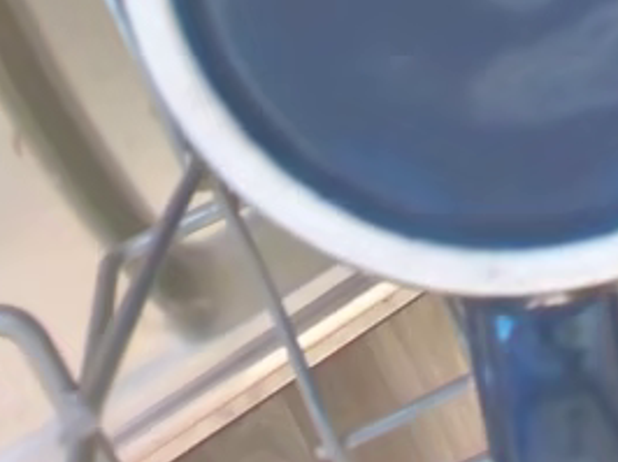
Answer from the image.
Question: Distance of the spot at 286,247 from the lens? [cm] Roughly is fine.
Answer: about 56 cm

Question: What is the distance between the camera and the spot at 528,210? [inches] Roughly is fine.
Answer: about 6 in

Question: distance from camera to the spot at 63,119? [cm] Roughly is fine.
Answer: about 53 cm

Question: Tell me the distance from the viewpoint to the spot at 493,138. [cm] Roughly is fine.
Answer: about 15 cm

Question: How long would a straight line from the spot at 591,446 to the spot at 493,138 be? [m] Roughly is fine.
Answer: about 0.04 m

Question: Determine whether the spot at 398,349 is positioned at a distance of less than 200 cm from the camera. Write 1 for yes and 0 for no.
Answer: 1

